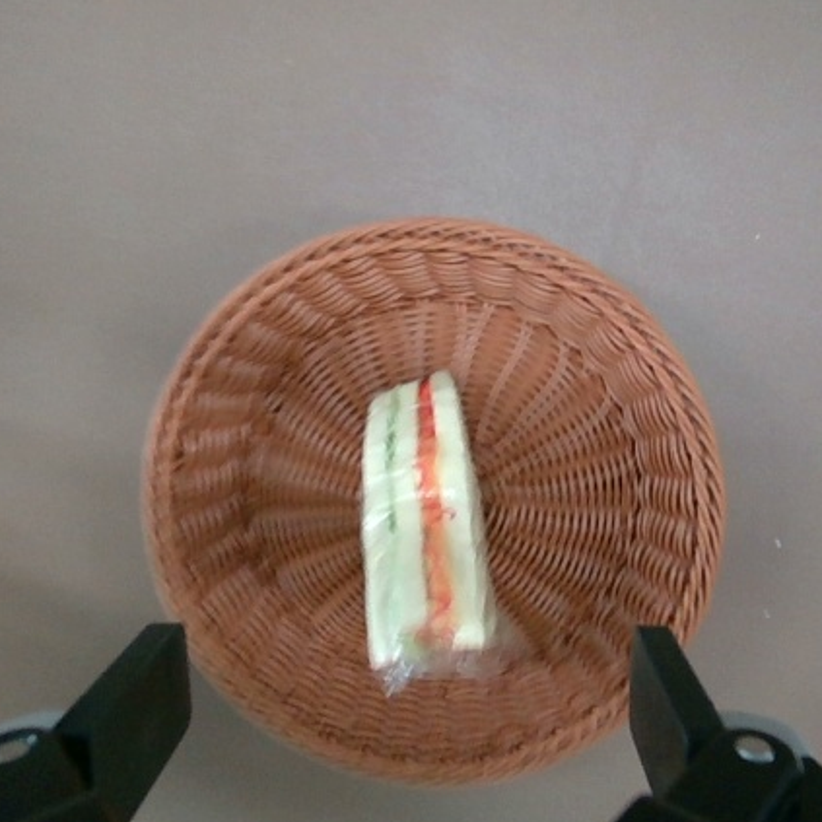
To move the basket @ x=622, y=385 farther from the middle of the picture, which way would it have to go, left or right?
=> Right
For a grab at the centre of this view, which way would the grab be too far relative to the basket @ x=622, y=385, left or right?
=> Left
